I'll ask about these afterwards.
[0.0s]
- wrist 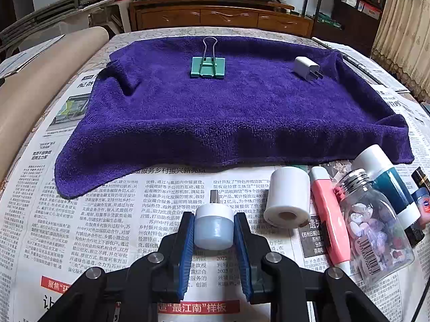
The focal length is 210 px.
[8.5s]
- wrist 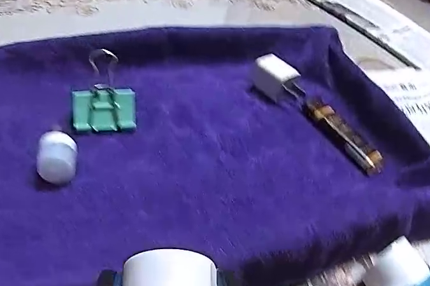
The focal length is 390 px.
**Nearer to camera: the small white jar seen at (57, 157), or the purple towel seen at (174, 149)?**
The small white jar

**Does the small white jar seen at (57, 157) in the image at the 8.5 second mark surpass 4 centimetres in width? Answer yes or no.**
No

